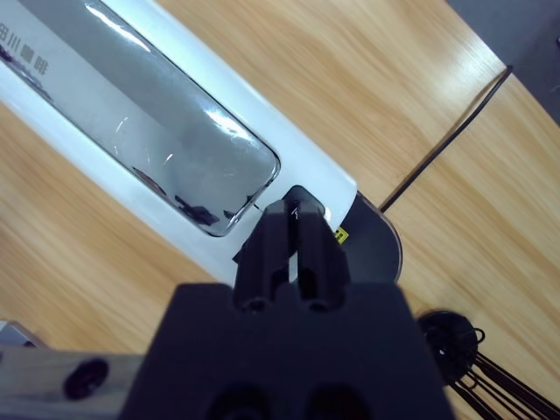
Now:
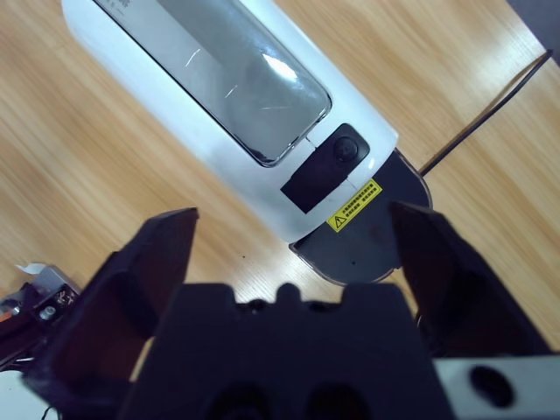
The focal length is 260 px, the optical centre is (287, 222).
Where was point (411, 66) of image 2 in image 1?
[374, 92]
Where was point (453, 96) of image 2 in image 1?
[418, 119]
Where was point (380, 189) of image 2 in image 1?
[346, 235]
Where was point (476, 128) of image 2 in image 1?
[443, 148]
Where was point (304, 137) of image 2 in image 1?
[253, 204]
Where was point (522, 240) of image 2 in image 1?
[499, 254]
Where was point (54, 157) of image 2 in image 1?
[10, 206]
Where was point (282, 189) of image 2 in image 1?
[234, 258]
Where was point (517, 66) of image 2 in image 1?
[479, 85]
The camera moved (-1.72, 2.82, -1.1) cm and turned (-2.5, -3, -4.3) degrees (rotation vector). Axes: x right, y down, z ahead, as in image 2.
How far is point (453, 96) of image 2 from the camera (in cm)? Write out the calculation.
Match in image 1: (418, 119)
Lens distortion: small
With the camera's turn undone = (418, 119) rotated by (2.5, 3, 4.3) degrees = (446, 114)
Disparity in y = 114 − 96 = 18 px
Pixels from centre = 114 − 222 = -108 px
Depth = (focal length × move down − pixels from centre × move ahead) ÷ disparity = (260 × 2.82 − (-108) × (-1.1)) ÷ 18 = (733.2 − 118.8) ÷ 18 = 614.4 ÷ 18 = 34.1 cm
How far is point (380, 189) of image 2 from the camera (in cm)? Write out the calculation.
Match in image 1: (346, 235)
Lens distortion: small
With the camera's turn undone = (346, 235) rotated by (2.5, 3, 4.3) degrees = (360, 229)
Disparity in y = 229 − 189 = 40 px
Pixels from centre = 229 − 222 = 7 px
Depth = (focal length × move down − pixels from centre × move ahead) ÷ disparity = (260 × 2.82 − 7 × (-1.1)) ÷ 40 = (733.2 − (-7.7)) ÷ 40 = 740.9 ÷ 40 = 18.5 cm
